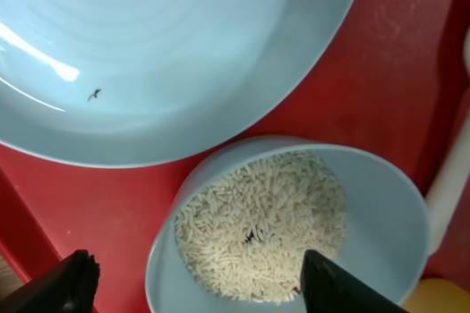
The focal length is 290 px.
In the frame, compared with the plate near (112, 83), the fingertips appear lower.
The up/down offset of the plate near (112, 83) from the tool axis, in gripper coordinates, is 1.9 inches up.
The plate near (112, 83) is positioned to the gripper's left.
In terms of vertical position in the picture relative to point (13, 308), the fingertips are further up.
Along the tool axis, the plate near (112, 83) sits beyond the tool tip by 2.2 inches.
